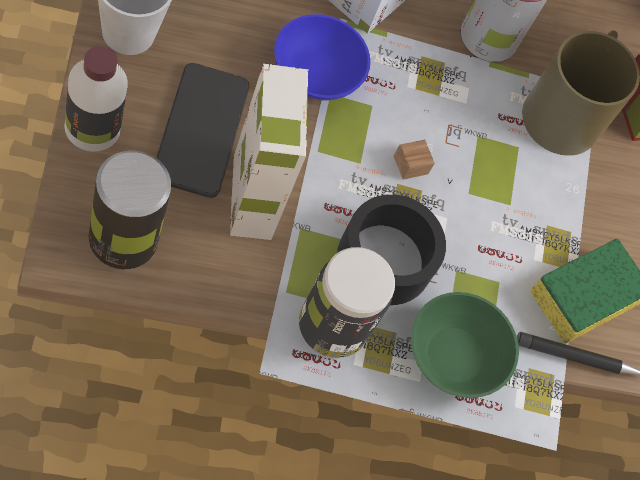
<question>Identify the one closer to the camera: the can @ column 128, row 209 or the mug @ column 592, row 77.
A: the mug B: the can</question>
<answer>B: the can</answer>
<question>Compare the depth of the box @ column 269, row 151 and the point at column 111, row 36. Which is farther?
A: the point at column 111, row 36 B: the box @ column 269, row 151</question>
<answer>A: the point at column 111, row 36</answer>
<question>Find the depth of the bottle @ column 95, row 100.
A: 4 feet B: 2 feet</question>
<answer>A: 4 feet</answer>
